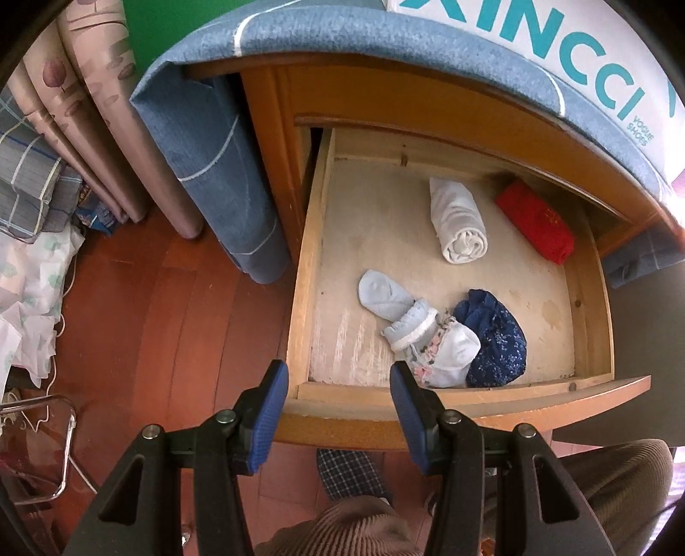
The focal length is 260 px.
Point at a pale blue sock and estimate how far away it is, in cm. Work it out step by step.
Pixel: (385, 295)
Edges: (371, 312), (394, 280)
Size in pixels = sqrt((394 - 371)^2 + (312 - 280)^2) = 39 px
Actual size ≈ 3.9 cm
Distance = focal length * actual size / size in pixels = 260 * 3.9 / 39 = 26.0 cm
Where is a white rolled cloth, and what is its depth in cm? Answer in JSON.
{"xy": [458, 220], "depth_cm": 22.9}
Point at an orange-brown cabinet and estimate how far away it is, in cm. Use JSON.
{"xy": [274, 141], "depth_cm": 16.2}
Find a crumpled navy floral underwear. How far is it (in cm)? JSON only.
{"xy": [497, 338], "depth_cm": 20.6}
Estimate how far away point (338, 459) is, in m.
0.37
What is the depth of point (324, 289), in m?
0.25
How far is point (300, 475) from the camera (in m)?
0.41
